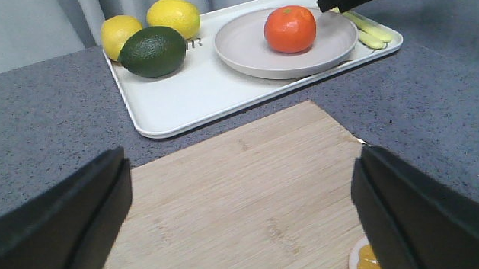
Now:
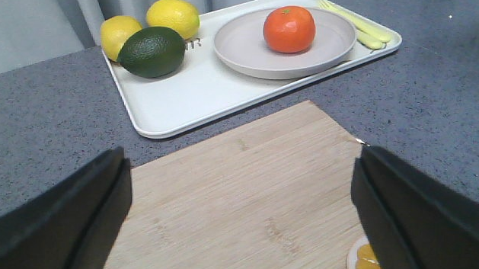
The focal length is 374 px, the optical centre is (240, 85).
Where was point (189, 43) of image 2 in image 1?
[189, 42]
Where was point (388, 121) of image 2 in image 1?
[390, 121]
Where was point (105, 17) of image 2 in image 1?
[106, 17]
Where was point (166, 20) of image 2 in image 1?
[167, 19]
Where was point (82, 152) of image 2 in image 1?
[83, 151]
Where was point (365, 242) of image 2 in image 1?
[366, 243]
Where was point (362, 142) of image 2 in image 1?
[364, 142]
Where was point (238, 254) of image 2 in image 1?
[239, 254]
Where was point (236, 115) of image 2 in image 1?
[237, 115]
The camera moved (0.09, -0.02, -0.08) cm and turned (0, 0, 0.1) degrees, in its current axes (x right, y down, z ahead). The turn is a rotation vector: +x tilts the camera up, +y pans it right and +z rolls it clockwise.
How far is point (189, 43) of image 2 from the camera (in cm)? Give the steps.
In image 1: (189, 42)
Lens distortion: small
Corrected for the turn = (189, 42) rotated by (0, 0, -0.1) degrees = (189, 42)
Parallax in y = 42 - 43 = -1 px, too small to triangulate
Depth ~ 58.8 cm
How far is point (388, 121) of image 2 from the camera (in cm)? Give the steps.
In image 1: (390, 121)
Lens distortion: small
Corrected for the turn = (390, 121) rotated by (0, 0, -0.1) degrees = (390, 121)
Parallax in x = 390 - 388 = 2 px, too small to triangulate
Depth ~ 40.4 cm
